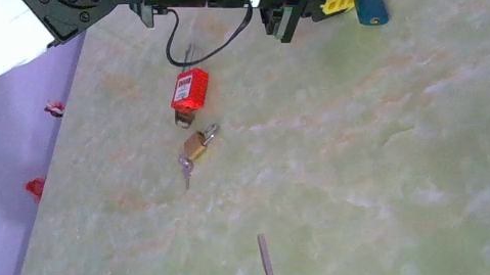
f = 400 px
Putting the brass padlock at (194,143) into the spot the blue padlock at (371,9) currently occupies means moving it which way in the image, right or left?

right

To move the view from the blue padlock at (371,9) over to the red padlock at (189,89), should the frame pan right or left?

left

If you cropped rows off the top of the photo one at a time, which of the brass padlock at (194,143) or the red padlock at (189,89) would disappear first?

the red padlock

Turn the image a quarter turn counterclockwise. Which of the blue padlock at (371,9) or the brass padlock at (194,143) would then be further right?

the brass padlock

